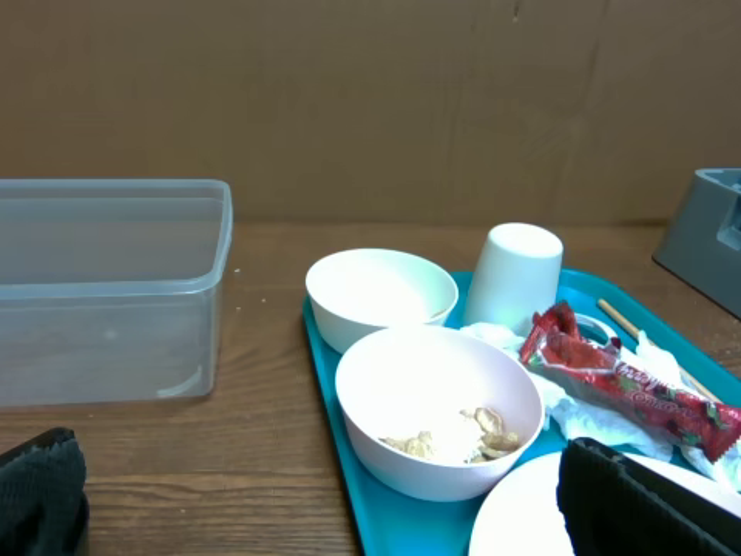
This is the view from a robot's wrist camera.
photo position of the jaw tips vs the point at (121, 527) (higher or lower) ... higher
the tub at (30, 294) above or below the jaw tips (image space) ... above
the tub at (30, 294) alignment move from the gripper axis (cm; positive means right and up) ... -16.1, -5.6
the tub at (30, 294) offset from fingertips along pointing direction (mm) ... 172
